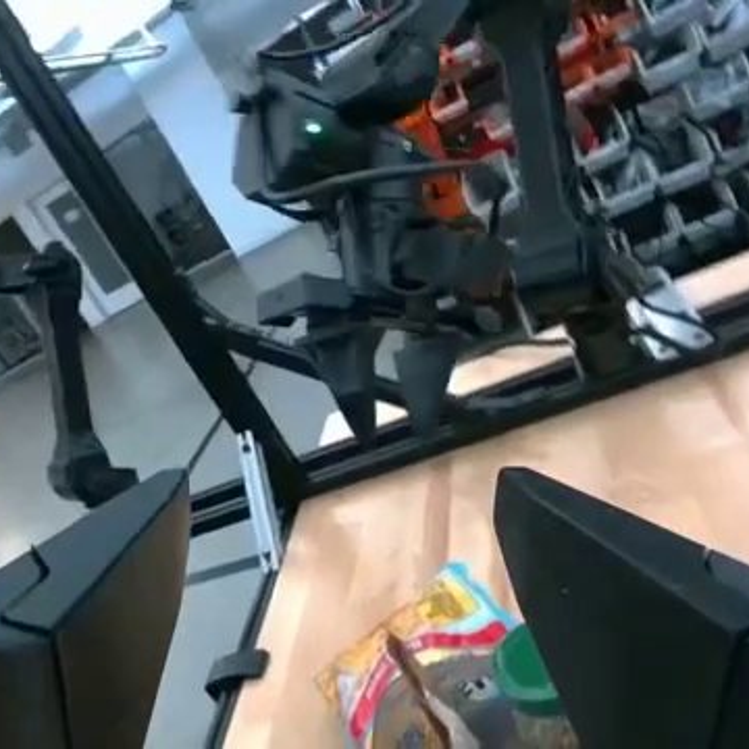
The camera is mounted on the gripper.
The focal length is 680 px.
In the gripper's camera frame, the direction toward the green-lidded jar is down.
The left-right offset of the green-lidded jar with respect to the end effector is 10 centimeters to the right.
The forward distance from the fingertips along the tool axis to the green-lidded jar is 14 centimeters.
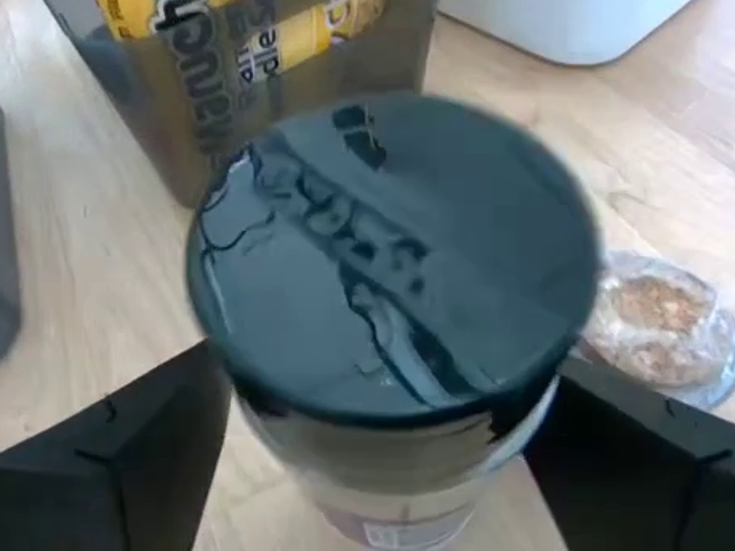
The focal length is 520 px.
In the gripper's camera frame, the direction toward the lid is up.
